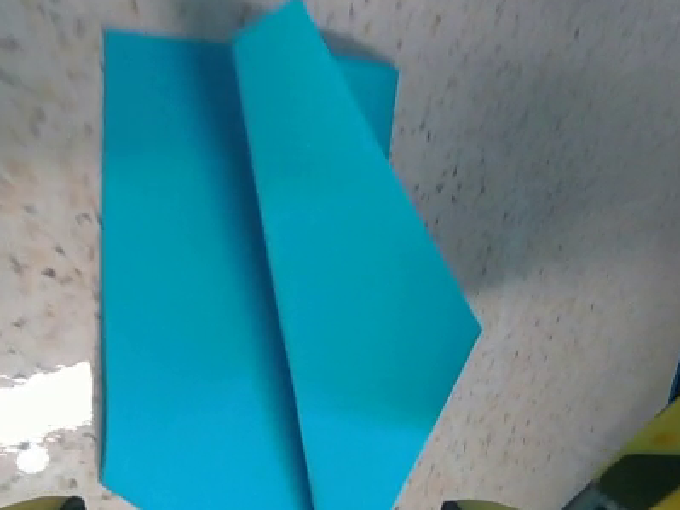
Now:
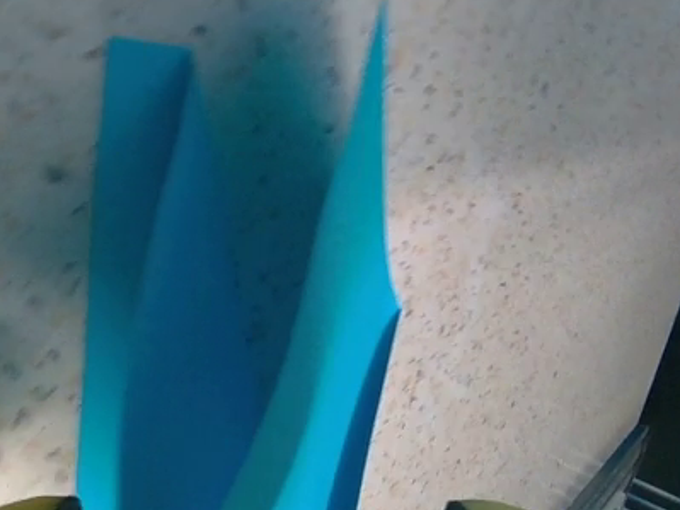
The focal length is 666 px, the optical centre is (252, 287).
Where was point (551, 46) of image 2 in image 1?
[580, 0]
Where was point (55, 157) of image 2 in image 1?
out of view
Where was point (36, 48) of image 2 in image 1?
out of view
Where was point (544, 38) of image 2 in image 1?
out of view
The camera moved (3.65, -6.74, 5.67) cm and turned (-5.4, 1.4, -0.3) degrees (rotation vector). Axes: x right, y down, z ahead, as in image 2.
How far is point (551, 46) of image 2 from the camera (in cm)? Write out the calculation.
In image 1: (580, 0)
Lens distortion: small
With the camera's turn undone = (580, 0) rotated by (5.4, -1.4, 0.3) degrees = (576, -72)
Shift in y = -72 - 46 = -118 px
Pixels from centre = -72 - 287 = -359 px
Depth = (focal length * move down - pixels from centre * move ahead) / shift = (666 * (-6.74) - (-359) * 5.67) / (-118) = (-4488.84 - (-2035.53)) / (-118) = -2453.31 / (-118) = 20.8 cm
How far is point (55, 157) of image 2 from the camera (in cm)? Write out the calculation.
In image 1: out of view, so can't triangulate
Depth ~ 9.5 cm
